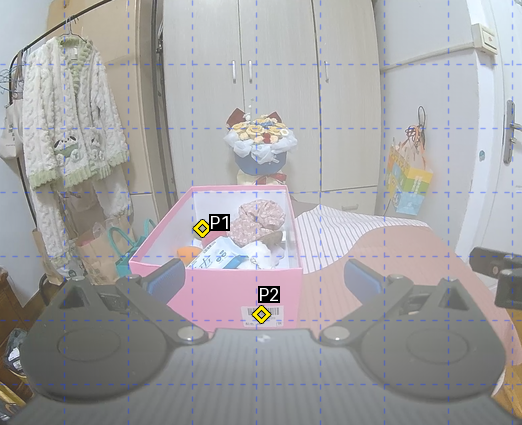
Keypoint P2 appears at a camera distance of 27.9cm.
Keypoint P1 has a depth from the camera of 51.0cm.
